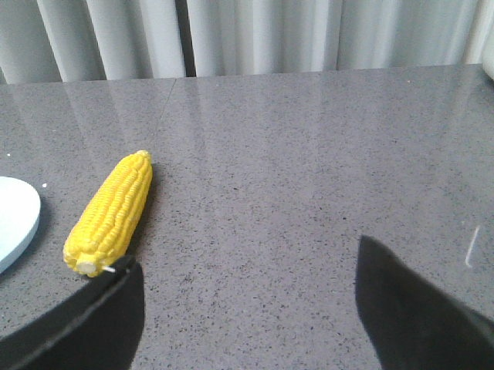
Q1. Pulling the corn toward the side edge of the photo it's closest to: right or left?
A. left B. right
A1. A

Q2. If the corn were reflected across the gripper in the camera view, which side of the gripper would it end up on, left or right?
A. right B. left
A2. A

